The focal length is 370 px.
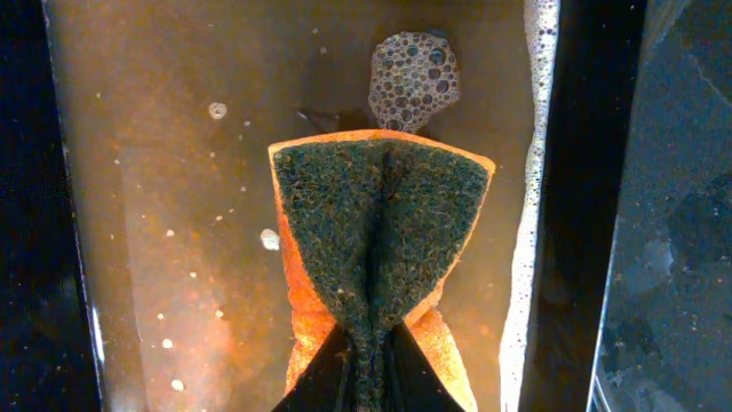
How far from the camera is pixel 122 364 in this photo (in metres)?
0.15

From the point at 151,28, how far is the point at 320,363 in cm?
12.4

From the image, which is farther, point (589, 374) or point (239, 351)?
point (239, 351)

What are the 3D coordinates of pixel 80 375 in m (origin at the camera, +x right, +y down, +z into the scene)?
(-0.113, 0.066, 0.143)

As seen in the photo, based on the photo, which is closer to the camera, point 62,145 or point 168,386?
point 62,145

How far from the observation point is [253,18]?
12.4cm

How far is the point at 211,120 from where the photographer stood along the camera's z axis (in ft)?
0.43

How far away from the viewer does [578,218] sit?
0.397 ft

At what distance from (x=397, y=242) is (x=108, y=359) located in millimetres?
142

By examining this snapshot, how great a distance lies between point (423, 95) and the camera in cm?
12.7

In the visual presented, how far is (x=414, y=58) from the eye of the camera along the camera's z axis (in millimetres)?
125

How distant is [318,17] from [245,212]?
73 millimetres

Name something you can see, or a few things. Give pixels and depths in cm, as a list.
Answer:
- sponge (383, 218): 9.0 cm

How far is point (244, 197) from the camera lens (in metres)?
0.14

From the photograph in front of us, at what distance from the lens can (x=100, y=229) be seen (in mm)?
140

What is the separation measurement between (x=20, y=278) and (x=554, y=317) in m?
0.18

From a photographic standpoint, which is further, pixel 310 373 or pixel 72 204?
pixel 72 204

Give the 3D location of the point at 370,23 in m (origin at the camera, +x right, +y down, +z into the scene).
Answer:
(0.000, -0.061, 0.123)
